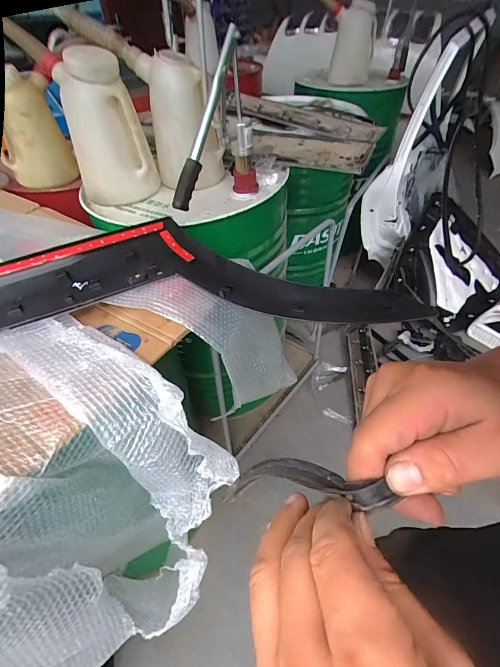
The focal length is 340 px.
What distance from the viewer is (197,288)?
626 mm

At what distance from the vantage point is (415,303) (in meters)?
1.679

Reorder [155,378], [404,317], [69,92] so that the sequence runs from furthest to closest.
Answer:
[404,317] → [69,92] → [155,378]

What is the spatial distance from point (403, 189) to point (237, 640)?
5.857ft

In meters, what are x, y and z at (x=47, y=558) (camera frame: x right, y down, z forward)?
(-0.304, 0.338, 0.510)

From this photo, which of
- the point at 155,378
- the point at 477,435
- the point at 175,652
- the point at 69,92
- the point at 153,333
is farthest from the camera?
the point at 175,652

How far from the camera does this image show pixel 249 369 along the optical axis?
0.662 metres

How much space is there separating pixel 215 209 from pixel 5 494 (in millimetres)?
698

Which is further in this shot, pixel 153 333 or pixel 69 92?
pixel 69 92

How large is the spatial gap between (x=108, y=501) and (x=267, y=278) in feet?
1.517

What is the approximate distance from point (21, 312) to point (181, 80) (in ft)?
2.010

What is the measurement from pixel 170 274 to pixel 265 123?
3.050ft

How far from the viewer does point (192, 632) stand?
1003 mm

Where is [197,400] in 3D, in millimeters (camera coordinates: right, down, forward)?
(-198, 255, 1285)

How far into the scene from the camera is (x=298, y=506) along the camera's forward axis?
0.180 metres

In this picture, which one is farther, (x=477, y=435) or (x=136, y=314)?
(x=136, y=314)

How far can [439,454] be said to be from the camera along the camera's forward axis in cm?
16.0

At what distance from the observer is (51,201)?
973 mm

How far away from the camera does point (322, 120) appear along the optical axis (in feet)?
4.066

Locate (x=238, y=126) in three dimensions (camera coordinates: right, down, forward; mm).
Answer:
(-26, -458, 752)

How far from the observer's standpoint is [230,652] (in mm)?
983

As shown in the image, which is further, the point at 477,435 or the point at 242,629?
the point at 242,629

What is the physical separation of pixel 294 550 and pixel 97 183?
948mm
